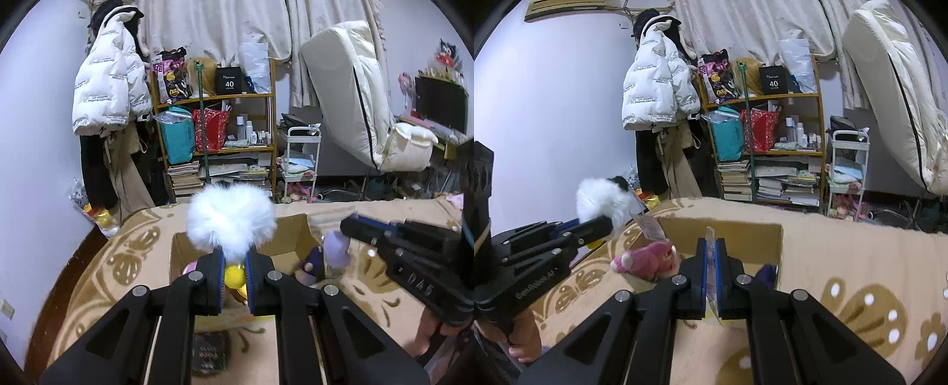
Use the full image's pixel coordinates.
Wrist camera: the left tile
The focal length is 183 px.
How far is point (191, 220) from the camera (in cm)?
11.1
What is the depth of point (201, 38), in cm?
85.0
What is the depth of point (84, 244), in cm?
87.4
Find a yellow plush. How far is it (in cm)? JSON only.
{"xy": [235, 275], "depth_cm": 10.2}
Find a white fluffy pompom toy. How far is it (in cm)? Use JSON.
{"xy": [231, 219], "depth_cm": 10.7}
